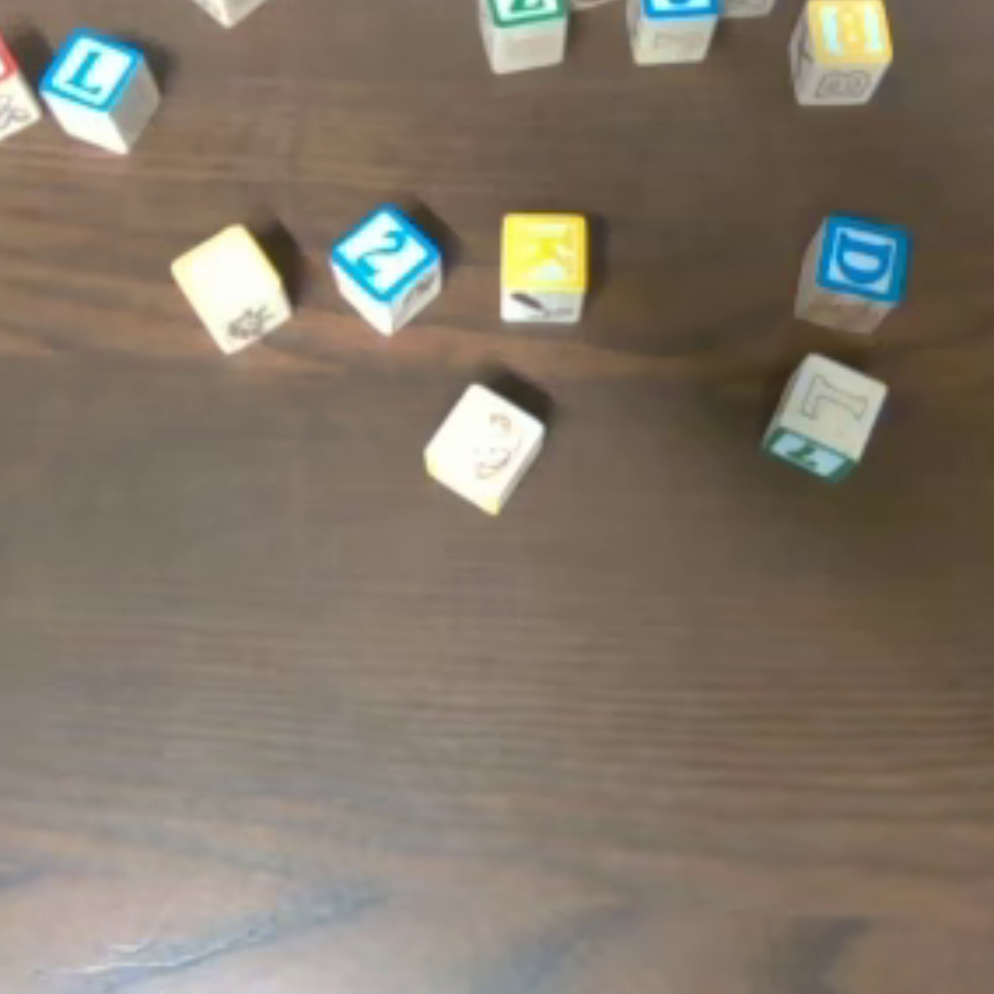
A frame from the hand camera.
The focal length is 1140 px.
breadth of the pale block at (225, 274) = 3.1 centimetres
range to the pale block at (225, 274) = 40.5 centimetres
